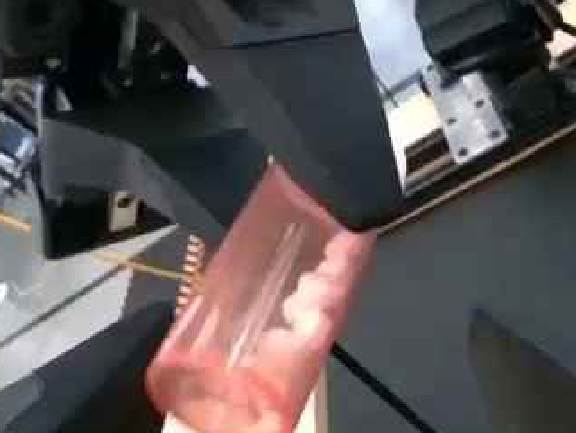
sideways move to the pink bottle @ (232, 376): Left by 0.015 meters.
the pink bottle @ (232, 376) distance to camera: 0.080 meters.
